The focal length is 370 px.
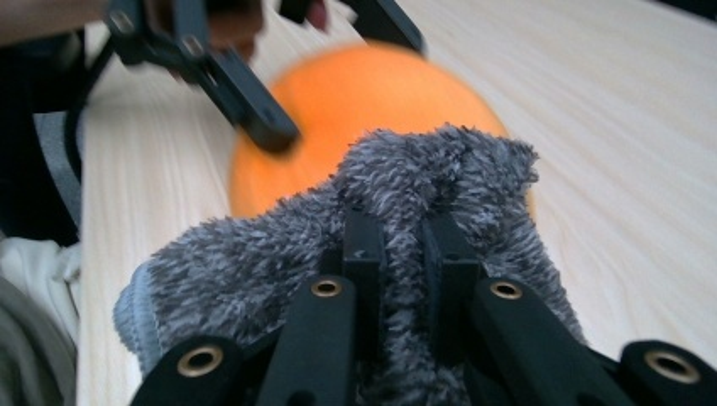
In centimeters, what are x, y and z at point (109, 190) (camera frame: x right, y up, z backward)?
(-16.0, 0.8, -23.5)

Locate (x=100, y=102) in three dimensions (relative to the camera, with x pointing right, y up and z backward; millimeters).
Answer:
(-214, 83, -303)

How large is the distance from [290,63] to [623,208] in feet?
0.942

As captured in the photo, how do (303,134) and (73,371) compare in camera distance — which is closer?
(303,134)

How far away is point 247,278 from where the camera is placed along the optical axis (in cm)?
8.2

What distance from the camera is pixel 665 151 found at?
0.254 metres

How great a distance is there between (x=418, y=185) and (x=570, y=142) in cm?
22.5

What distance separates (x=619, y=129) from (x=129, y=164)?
353 mm

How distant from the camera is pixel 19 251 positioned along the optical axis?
0.306 meters

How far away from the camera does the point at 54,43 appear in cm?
30.2

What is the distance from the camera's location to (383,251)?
0.077 meters

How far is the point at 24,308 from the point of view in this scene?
0.254 metres

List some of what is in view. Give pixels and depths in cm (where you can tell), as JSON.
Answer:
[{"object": "ball", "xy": [339, 102]}, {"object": "cloth", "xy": [296, 249], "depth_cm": 8.6}]

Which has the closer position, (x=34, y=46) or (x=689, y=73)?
(x=34, y=46)

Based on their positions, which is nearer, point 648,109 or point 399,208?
point 399,208

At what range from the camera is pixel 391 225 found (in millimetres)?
85

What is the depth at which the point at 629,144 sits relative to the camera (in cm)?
25.9

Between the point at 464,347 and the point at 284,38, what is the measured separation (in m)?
0.376
